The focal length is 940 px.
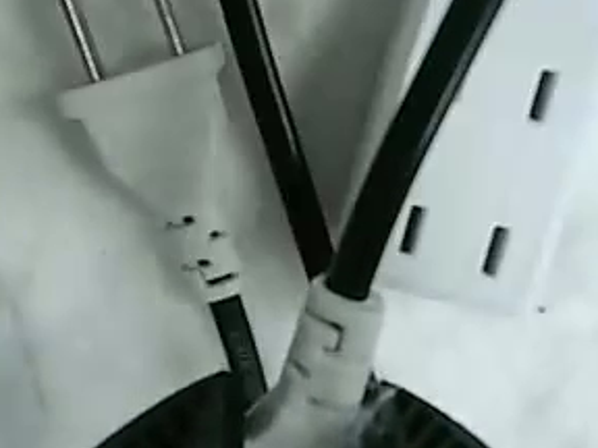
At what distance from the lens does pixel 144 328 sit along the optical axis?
6.11 inches

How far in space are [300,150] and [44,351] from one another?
5.4cm

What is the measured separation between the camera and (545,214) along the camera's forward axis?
5.23 inches

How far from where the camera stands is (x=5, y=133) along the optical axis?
0.149 m

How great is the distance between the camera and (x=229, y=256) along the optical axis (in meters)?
0.151

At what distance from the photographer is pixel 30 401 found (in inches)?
6.07

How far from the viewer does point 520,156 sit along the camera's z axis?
0.132m

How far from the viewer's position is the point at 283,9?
14.5cm

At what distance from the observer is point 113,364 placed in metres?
0.156

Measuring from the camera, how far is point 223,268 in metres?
0.151

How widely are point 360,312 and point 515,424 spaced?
0.056 meters

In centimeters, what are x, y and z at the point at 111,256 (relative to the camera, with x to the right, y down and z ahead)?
(-3.0, 0.5, 15.3)

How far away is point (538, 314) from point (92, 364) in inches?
2.93

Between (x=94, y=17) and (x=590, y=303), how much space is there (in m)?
0.091

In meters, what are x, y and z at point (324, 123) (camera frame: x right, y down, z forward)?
(0.004, -0.016, 0.149)

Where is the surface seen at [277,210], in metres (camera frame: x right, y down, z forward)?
(-0.003, -0.002, 0.151)

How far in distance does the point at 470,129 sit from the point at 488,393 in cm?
5.0

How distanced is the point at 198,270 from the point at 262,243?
1.1 centimetres
